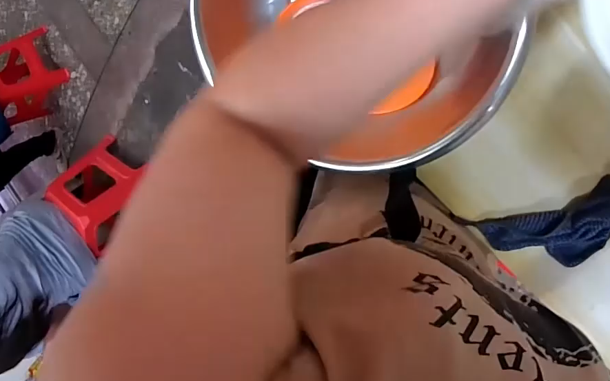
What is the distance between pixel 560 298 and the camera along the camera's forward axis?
61.9cm

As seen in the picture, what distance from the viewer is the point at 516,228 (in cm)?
56.4

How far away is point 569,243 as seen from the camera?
528 millimetres

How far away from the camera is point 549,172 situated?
1.695ft

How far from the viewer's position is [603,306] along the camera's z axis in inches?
23.40

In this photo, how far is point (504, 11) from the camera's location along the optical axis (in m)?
0.215

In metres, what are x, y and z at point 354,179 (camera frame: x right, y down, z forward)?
(0.070, -0.015, 0.591)

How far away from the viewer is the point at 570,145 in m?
0.483

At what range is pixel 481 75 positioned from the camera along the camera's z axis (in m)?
0.432

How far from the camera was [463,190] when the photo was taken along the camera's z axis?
583 mm

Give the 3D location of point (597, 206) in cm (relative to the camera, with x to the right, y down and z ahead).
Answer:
(40.4, 3.0, 49.2)
